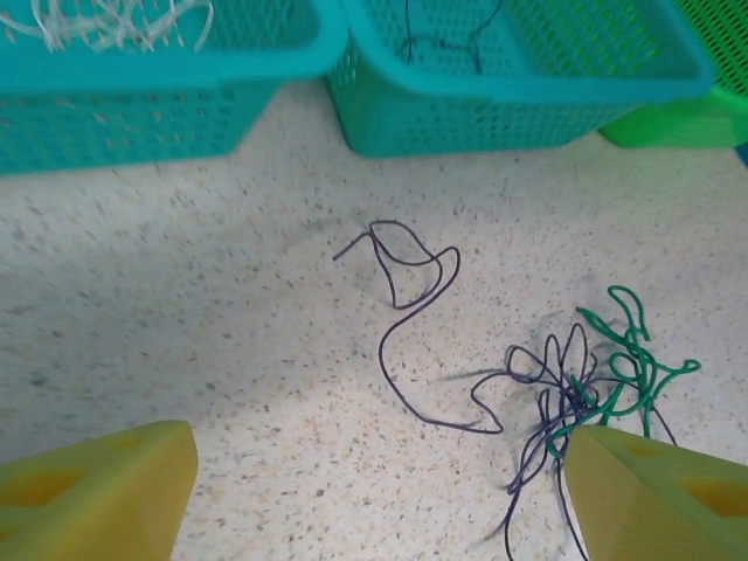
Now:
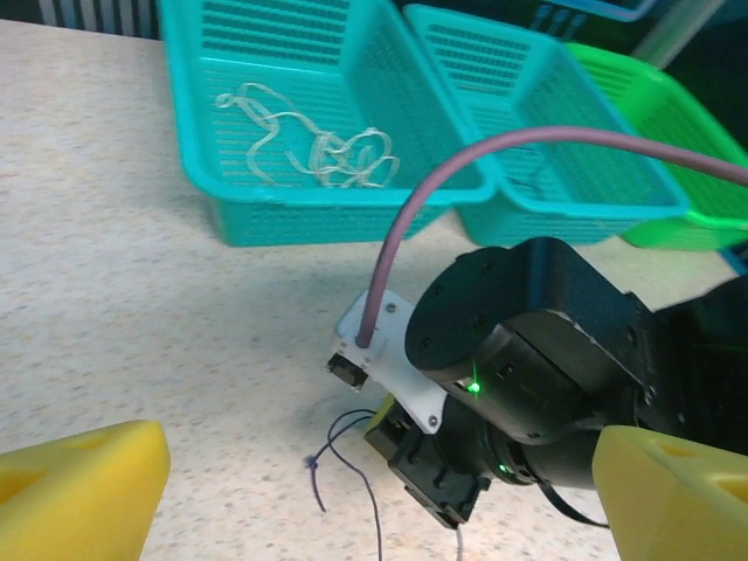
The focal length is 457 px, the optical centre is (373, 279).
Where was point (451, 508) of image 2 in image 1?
out of view
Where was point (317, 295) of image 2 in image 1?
[17, 276]
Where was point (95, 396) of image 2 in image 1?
out of view
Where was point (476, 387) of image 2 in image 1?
out of view
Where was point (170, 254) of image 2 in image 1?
out of view
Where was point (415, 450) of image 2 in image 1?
out of view
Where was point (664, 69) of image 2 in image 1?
out of view
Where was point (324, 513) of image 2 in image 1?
out of view
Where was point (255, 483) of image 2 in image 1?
out of view
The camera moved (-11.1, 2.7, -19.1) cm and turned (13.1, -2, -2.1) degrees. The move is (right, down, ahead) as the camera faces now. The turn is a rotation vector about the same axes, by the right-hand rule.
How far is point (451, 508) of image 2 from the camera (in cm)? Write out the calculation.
In image 1: out of view, so can't triangulate
Depth ≈ 24.9 cm
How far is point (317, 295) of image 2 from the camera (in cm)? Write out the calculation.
In image 1: (17, 276)
Lens distortion: small
With the camera's turn undone = (17, 276) rotated by (-13.1, 2, 2.1) degrees = (33, 368)
Parallax in x = 33 - 317 = -284 px
Pixels from centre = 33 - 373 = -340 px
Depth = (focal length · move right - pixels from centre · move ahead) / parallax = (457 · (-11.1) - (-340) · (-19.1)) / (-284) = (-5072.7 - 6494) / (-284) = -11566.7 / (-284) = 40.7 cm
